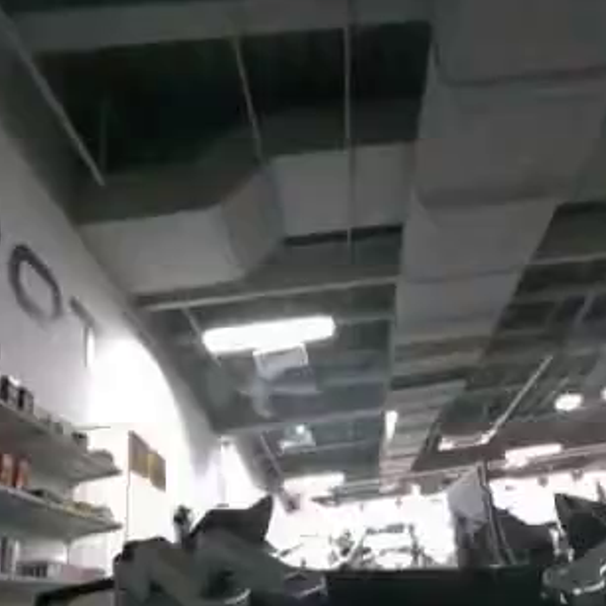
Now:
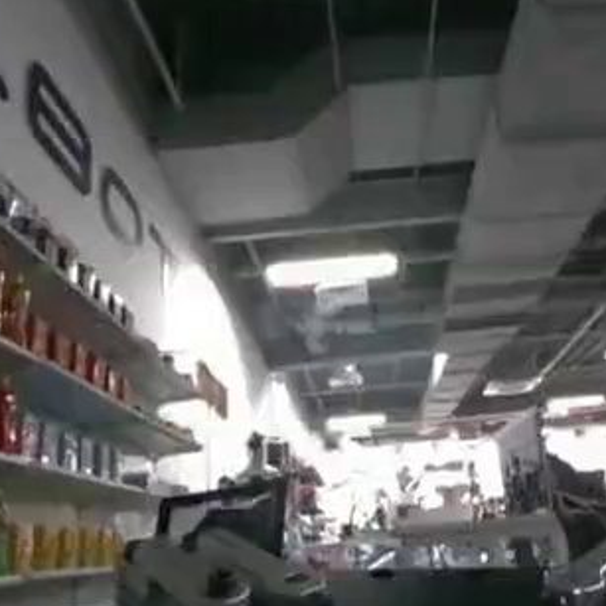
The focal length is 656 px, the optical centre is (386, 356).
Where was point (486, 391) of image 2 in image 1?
[442, 446]
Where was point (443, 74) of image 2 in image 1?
[361, 144]
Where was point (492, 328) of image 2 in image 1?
[440, 384]
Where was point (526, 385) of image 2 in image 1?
[480, 438]
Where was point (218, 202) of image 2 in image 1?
[149, 271]
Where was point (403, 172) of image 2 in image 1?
[336, 236]
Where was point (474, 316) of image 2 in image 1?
[420, 373]
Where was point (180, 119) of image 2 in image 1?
[102, 193]
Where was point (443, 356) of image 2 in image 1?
[393, 413]
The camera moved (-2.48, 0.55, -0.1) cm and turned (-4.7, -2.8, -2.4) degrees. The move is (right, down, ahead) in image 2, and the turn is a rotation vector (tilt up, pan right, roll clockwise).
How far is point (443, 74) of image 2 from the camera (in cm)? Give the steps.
Match in image 1: (361, 144)
Lens distortion: small
Without the rotation = (361, 144) rotated by (4.7, 2.8, 2.4) degrees = (403, 83)
Shift in x = 403 − 443 = -40 px
Pixels from centre = 403 − 386 = 17 px
Depth = (focal length × move right − pixels from centre × move ahead) ÷ shift = (656 × (-2.48) − 17 × (-0.1)) ÷ (-40) = (-1626.88 − (-1.7)) ÷ (-40) = -1625.18 ÷ (-40) = 40.6 cm
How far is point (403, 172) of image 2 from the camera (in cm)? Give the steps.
Match in image 1: (336, 236)
Lens distortion: small
Without the rotation = (336, 236) rotated by (4.7, 2.8, 2.4) degrees = (374, 178)
Shift in x = 374 − 403 = -29 px
Pixels from centre = 374 − 386 = -12 px
Depth = (focal length × move right − pixels from centre × move ahead) ÷ shift = (656 × (-2.48) − (-12) × (-0.1)) ÷ (-29) = (-1626.88 − 1.2) ÷ (-29) = -1628.08 ÷ (-29) = 56.1 cm
